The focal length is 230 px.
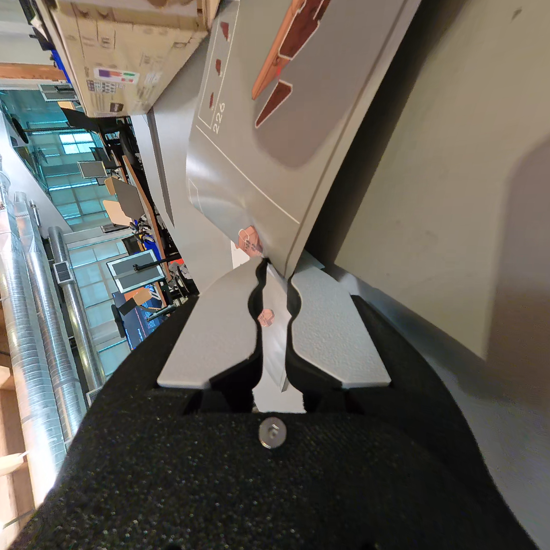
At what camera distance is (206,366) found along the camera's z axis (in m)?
0.068

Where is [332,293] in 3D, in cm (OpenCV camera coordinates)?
(2.4, 0.8, 9.6)

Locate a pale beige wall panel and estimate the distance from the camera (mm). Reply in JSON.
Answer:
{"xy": [446, 178], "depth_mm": 70}

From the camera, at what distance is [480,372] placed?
0.082 metres

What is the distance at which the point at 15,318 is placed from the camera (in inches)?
146.35

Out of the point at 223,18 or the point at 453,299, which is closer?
the point at 453,299

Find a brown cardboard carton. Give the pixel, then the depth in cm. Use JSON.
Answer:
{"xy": [128, 53], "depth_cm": 15.1}

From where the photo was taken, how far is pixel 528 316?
6.6 cm

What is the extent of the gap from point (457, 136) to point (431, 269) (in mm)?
42

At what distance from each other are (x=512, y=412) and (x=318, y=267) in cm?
8.7

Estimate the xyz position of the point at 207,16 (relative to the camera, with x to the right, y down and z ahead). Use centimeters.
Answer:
(-3.8, -14.4, 13.0)

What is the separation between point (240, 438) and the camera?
0.048 metres

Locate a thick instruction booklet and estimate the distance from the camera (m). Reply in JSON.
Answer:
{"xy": [268, 149], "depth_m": 0.108}

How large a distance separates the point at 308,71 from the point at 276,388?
28.5 centimetres

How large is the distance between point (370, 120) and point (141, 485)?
0.118 metres

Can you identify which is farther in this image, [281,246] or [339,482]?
[281,246]

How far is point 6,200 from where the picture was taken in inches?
189.54

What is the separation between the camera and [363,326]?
0.081 m

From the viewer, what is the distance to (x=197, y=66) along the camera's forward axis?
0.567 ft

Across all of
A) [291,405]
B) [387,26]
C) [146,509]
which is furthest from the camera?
[291,405]
